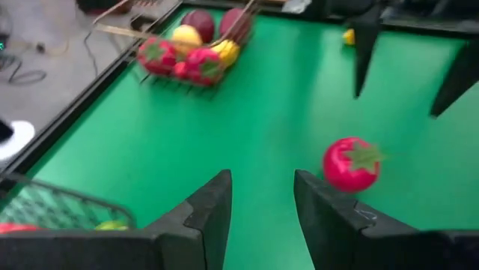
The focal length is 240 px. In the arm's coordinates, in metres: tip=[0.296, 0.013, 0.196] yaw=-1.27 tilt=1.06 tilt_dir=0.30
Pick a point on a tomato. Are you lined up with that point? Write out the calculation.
Tomato: pixel (350, 163)
Spot straight below the gripper: below the image
Error right in the image ~ 0.117 m
Error up in the image ~ 0.105 m
Image right, in the arm's axes = (cos(yaw), sin(yaw)) = (cos(-1.27), sin(-1.27)) = (0.296, -0.955)
Image up, in the arm's axes = (-sin(yaw), cos(yaw)) = (0.955, 0.296)
Move = error right * image right + error up * image up = 0.117 * (0.296, -0.955) + 0.105 * (0.955, 0.296) = (0.135, -0.081) m
Goal = tip + move = (0.296, 0.013) + (0.135, -0.081) = (0.431, -0.068) m
Distance to move = sqrt(0.135**2 + (-0.081)**2) = 0.157 m
Lined up (within 0.02 m)? 0.157 >= 0.02, so no
